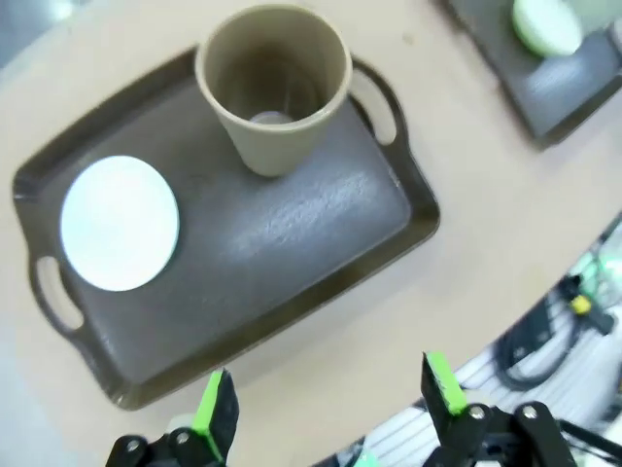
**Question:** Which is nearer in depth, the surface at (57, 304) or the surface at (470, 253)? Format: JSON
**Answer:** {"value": "surface at (57, 304)"}

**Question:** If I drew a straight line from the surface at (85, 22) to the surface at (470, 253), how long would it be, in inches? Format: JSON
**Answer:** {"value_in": 21.3}

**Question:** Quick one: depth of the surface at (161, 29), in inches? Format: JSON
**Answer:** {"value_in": 12.5}

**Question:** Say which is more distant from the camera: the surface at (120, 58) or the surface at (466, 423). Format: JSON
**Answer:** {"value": "surface at (120, 58)"}

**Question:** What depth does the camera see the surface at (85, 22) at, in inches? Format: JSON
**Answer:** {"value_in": 11.6}

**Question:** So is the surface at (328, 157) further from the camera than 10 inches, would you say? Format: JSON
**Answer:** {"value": true}

